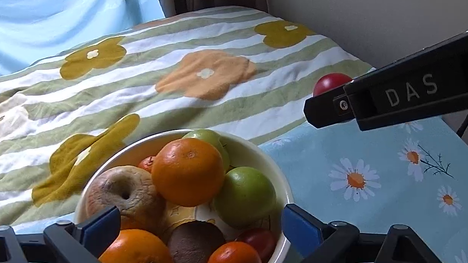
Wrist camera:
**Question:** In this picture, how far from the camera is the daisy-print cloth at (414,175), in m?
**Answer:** Estimated at 0.260 m.

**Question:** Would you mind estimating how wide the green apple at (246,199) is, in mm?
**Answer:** Maybe 51 mm.

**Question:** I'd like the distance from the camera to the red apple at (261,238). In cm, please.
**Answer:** About 21.3 cm.

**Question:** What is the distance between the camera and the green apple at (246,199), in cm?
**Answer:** 22.2 cm.

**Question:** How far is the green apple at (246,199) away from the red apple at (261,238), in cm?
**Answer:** 3.4 cm

